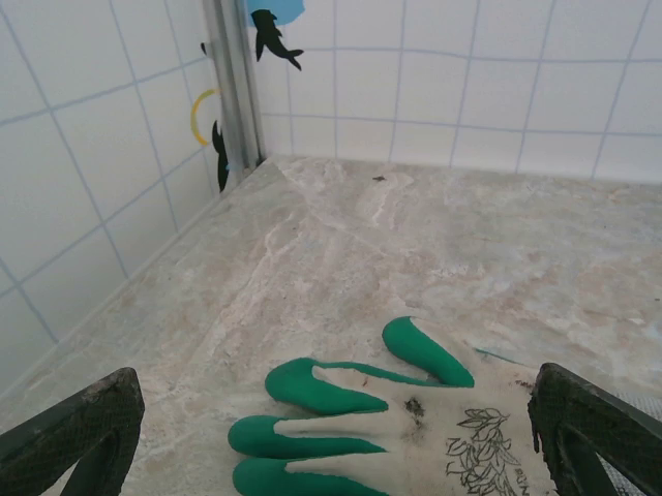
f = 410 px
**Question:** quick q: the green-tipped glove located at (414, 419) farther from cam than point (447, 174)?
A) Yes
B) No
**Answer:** B)

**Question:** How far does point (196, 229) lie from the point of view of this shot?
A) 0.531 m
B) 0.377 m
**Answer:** B)

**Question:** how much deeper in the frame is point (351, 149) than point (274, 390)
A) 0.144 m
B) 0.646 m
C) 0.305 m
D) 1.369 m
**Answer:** C)

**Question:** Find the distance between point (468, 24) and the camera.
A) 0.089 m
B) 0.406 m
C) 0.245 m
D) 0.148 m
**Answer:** B)

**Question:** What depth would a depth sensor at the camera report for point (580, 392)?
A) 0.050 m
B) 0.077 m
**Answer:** B)

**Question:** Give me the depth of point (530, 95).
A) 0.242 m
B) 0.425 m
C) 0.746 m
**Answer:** B)

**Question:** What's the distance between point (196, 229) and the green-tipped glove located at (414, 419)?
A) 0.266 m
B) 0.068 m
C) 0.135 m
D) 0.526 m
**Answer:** A)

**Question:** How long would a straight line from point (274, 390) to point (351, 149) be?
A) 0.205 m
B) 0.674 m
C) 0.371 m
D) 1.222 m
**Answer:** C)

